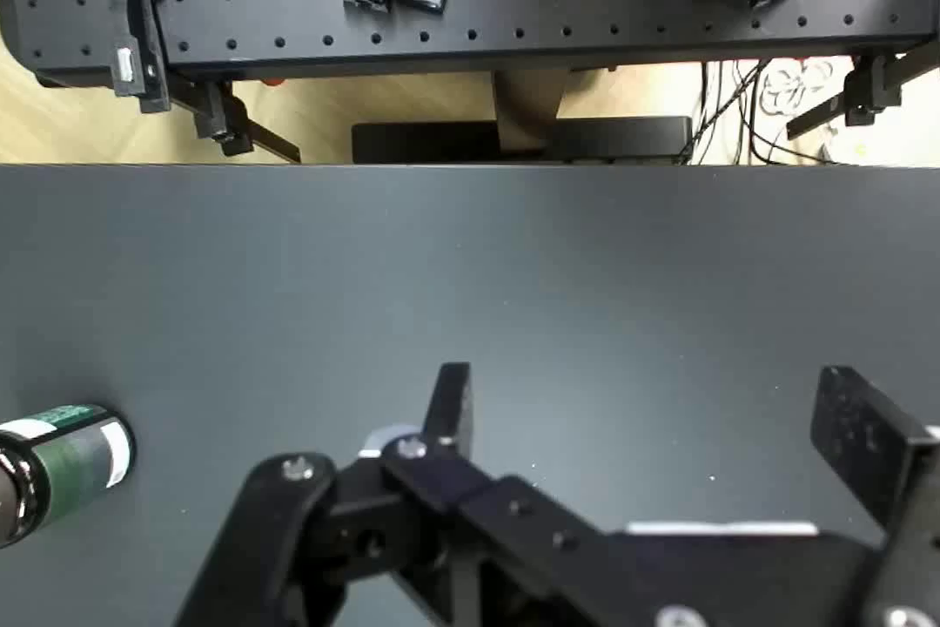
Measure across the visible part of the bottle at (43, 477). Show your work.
Real size ≈ 6.3 cm
Edge pixels: (23, 417), (57, 518)
Size in pixels = √((57 - 23)² + (518 - 417)²) = 107 px
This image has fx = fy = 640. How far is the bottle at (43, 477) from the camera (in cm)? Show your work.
Depth = focal length × real size / size in pixels = 640 × 6.3 / 107 = 37.7 cm
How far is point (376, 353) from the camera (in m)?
0.432
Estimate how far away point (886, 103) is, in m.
0.470
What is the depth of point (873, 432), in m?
0.134
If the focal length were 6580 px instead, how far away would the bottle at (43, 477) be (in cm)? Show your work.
Depth = focal length × real size / size in pixels = 6580 × 6.3 / 107 = 387.4 cm
